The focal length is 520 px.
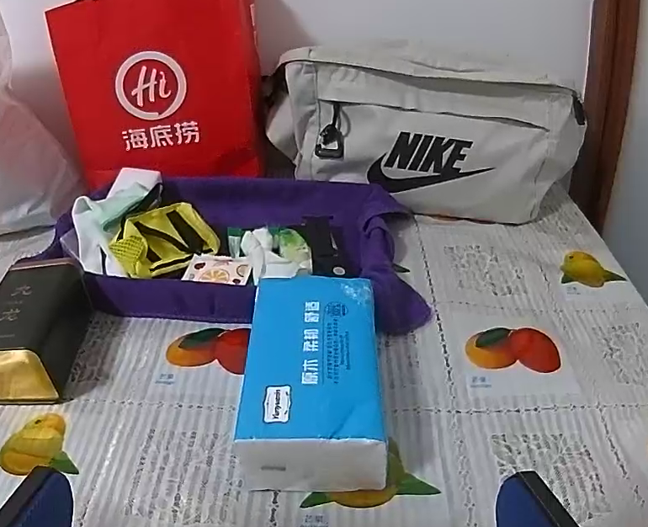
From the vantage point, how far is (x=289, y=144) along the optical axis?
62.1cm

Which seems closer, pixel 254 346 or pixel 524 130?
pixel 254 346

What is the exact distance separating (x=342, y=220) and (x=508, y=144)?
0.682 feet

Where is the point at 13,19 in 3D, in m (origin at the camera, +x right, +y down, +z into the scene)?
(-0.432, -0.367, 0.588)

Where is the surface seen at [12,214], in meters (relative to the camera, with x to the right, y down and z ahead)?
(-0.385, -0.072, 0.561)

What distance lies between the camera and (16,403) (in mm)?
363

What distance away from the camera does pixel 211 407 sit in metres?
0.368

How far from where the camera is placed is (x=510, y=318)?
1.458 feet

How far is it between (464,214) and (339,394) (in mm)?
353

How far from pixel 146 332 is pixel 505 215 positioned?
1.360 ft

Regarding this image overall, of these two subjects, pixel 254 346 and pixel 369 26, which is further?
pixel 369 26

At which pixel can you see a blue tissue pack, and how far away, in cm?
(317, 377), 31.0 cm

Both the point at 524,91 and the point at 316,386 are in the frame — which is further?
the point at 524,91

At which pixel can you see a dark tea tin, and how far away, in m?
(27, 339), 0.339 m

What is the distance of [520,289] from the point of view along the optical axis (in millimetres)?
481

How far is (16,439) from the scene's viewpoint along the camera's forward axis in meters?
0.334

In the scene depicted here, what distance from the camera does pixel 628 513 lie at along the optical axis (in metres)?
0.273

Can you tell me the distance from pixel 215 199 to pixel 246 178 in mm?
46

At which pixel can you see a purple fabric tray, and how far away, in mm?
(191, 306), 440 mm

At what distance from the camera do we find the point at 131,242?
18.10 inches
